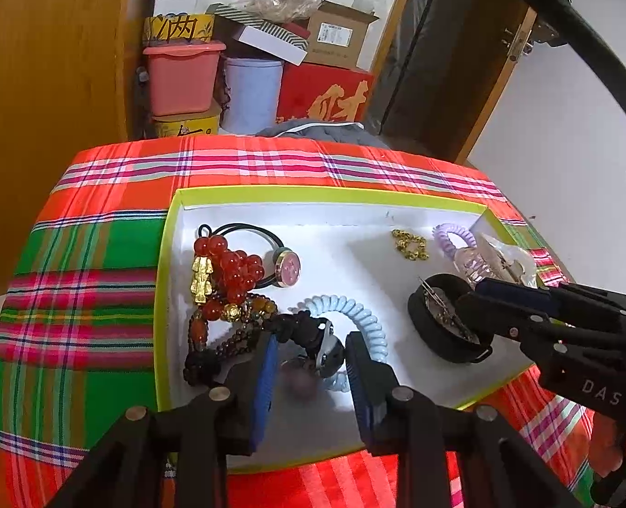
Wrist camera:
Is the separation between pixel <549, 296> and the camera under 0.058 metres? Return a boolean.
False
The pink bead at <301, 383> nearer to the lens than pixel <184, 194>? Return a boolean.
True
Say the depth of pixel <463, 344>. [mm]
About 145 millimetres
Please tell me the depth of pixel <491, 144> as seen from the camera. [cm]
About 154.8 centimetres
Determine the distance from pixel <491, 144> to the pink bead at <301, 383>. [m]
About 2.040 metres
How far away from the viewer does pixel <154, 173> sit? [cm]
About 21.1 centimetres
